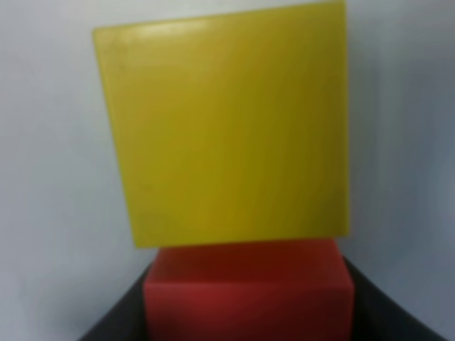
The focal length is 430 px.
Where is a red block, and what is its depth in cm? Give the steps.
Pixel: (249, 290)
Edge pixels: (143, 289), (353, 289)
Size in pixels = 353 − 143 = 210 px
Actual size ≈ 4.5 cm
Distance = focal length × actual size ÷ size in pixels = 430 × 4.5 ÷ 210 = 9.2 cm
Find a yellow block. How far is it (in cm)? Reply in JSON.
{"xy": [223, 128], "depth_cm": 7.6}
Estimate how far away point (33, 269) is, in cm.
12.5
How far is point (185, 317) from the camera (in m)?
0.097
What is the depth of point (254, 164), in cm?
7.8
